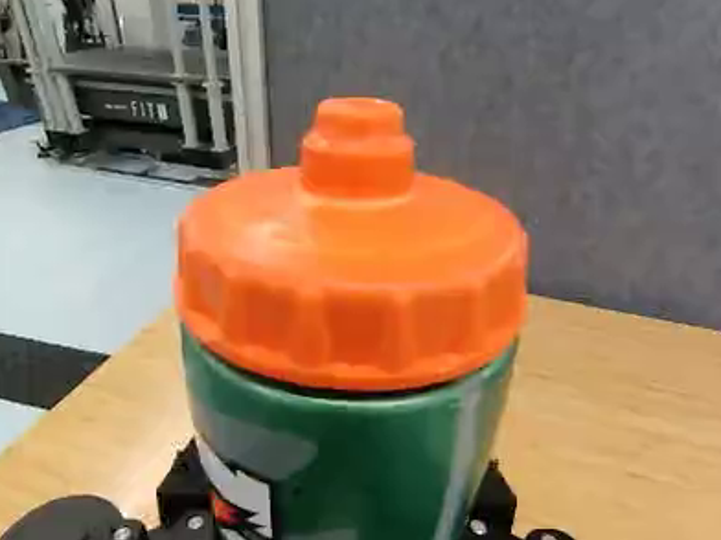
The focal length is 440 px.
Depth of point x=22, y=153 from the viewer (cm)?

322.2 cm

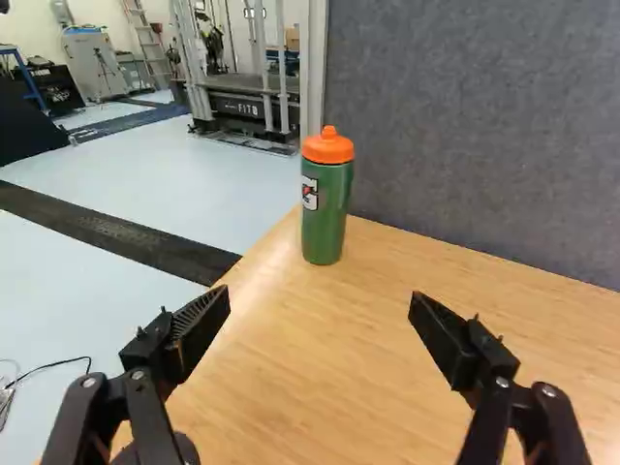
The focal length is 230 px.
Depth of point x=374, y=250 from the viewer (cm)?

45.5 cm

